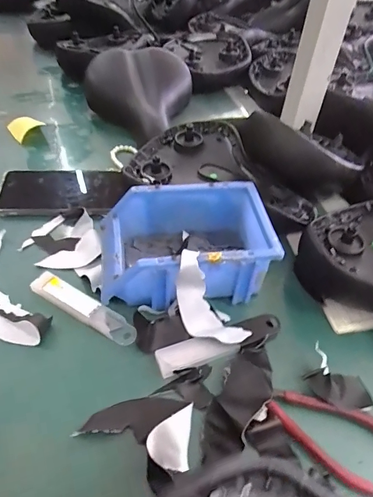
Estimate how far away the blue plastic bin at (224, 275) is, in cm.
41.8
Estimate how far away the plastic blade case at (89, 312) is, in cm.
39.2
